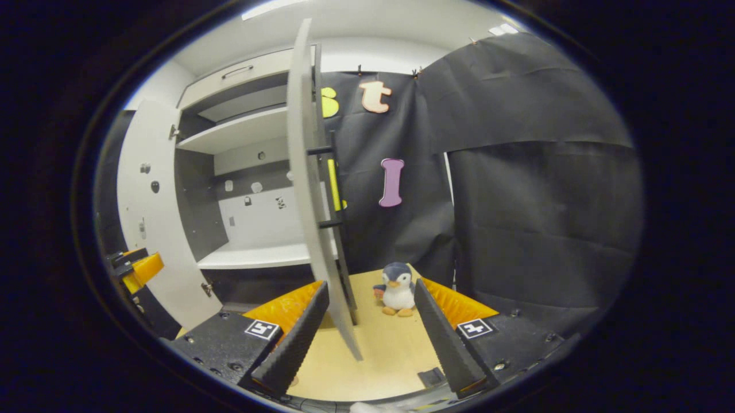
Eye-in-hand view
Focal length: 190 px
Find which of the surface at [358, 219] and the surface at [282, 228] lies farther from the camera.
the surface at [358, 219]
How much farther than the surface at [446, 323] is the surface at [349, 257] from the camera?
94.1 cm
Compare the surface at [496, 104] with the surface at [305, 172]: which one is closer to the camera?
the surface at [305, 172]
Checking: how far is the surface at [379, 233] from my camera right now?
103.4 cm
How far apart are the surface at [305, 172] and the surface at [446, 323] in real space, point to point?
17.6 cm
